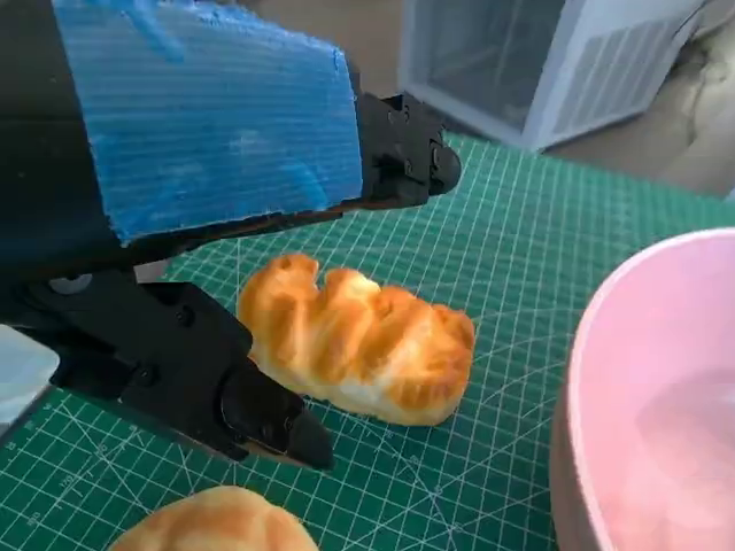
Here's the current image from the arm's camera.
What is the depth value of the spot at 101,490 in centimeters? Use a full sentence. The estimated depth of the spot at 101,490 from the camera is 18.8 cm.
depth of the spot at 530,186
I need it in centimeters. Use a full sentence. The distance from the camera to the spot at 530,186 is 34.0 cm.
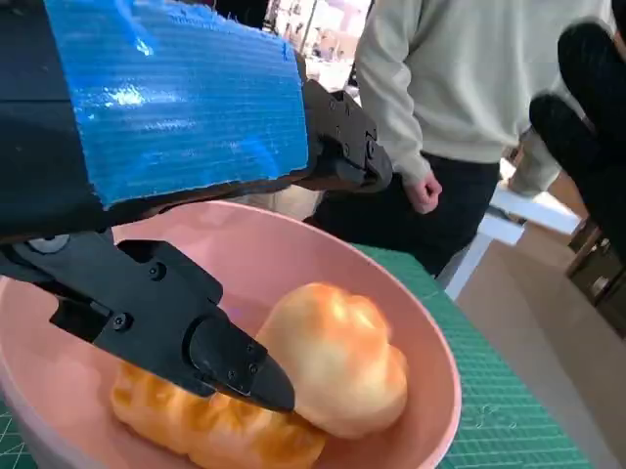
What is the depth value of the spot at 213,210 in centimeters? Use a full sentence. The estimated depth of the spot at 213,210 from the camera is 25.3 cm.
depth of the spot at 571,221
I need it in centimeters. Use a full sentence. The distance from the camera to the spot at 571,221 is 101.9 cm.
